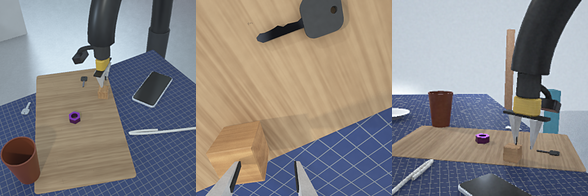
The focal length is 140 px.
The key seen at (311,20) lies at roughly 9 cm from the camera.
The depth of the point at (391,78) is 11 cm.
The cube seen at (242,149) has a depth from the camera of 9 cm.
